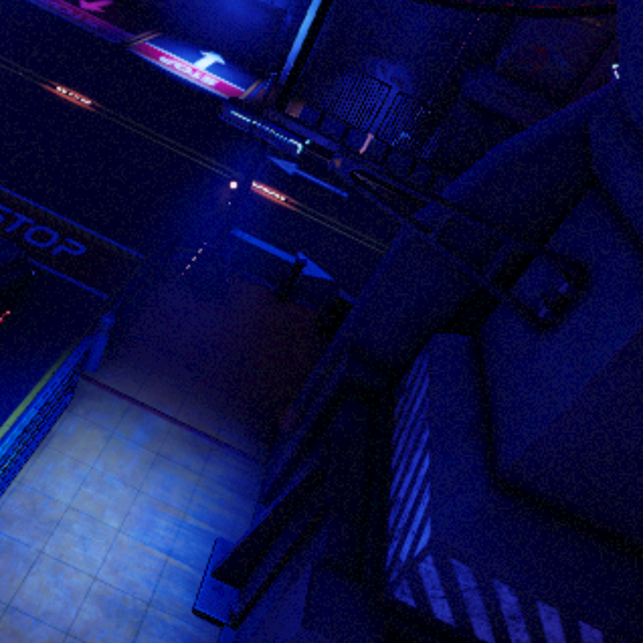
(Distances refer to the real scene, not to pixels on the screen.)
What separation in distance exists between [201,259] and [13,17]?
14029mm

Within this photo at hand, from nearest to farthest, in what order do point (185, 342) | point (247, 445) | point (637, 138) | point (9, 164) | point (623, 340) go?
point (623, 340), point (637, 138), point (247, 445), point (185, 342), point (9, 164)

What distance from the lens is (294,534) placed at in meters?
6.96

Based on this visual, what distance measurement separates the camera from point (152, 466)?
29.9 ft

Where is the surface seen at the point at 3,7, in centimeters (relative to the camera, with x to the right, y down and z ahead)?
(-1081, -1068, 2038)

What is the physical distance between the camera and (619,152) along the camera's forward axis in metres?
5.35

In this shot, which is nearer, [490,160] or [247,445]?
[490,160]

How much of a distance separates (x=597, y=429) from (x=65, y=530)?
6108mm

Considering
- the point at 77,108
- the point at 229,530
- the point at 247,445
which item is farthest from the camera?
the point at 77,108

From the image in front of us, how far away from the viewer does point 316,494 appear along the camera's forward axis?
6.60m

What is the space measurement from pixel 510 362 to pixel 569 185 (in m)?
2.20

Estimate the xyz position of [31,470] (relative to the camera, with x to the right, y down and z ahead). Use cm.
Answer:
(-379, 192, 814)

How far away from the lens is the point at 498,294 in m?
5.60

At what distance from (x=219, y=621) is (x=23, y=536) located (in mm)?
2544

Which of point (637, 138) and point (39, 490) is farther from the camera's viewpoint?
point (39, 490)

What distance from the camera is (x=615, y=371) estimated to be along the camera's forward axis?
15.4 feet

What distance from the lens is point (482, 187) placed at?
24.4 ft

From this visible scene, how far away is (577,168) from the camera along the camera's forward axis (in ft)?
22.6

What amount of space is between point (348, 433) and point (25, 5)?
21661 millimetres

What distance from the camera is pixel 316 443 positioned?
8424mm

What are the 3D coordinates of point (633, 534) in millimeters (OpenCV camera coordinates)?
(2403, 1651, 5460)

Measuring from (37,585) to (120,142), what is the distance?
1249cm

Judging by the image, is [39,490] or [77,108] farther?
[77,108]
